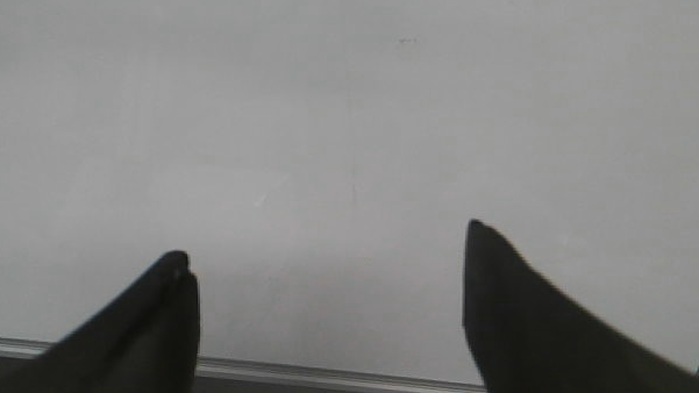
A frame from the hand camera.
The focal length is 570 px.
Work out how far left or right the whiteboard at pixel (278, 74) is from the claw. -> 2.8 cm to the left
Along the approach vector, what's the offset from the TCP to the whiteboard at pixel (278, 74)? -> around 19.7 cm
